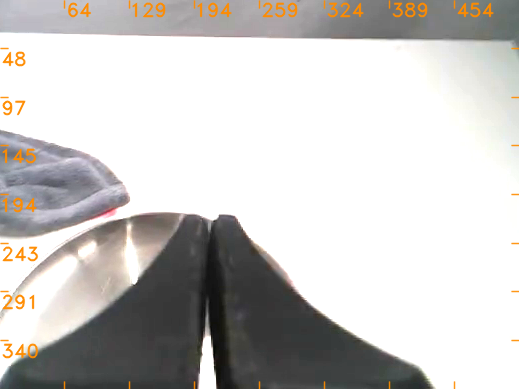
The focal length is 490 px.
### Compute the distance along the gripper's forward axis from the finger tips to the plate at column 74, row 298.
0.25 m

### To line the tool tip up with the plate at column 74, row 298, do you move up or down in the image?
down

